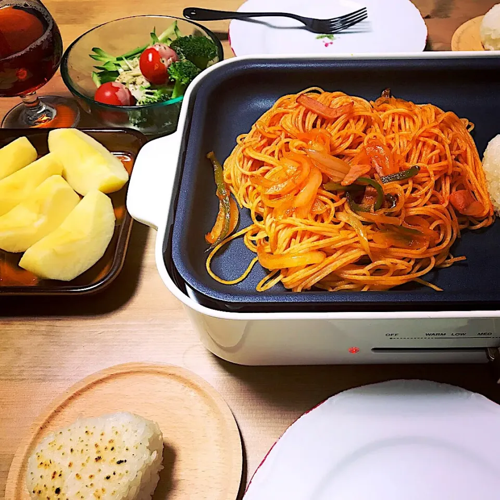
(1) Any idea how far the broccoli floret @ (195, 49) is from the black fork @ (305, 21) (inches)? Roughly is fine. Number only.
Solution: 5
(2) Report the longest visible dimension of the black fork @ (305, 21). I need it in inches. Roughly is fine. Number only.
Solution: 7
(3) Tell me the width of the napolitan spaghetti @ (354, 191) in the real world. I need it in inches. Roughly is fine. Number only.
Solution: 7
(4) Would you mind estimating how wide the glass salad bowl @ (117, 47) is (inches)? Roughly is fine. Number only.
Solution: 6
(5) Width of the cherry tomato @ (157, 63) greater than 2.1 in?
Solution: No.
